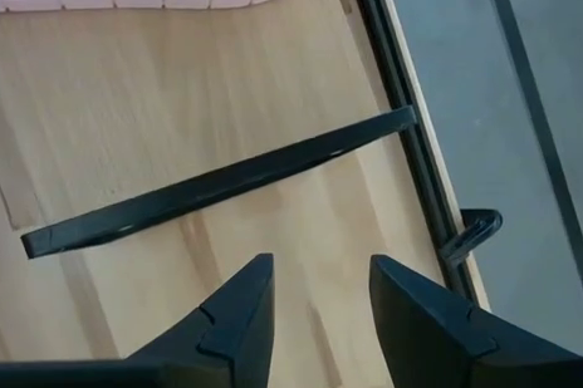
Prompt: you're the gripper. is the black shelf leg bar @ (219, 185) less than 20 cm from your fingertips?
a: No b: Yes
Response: b

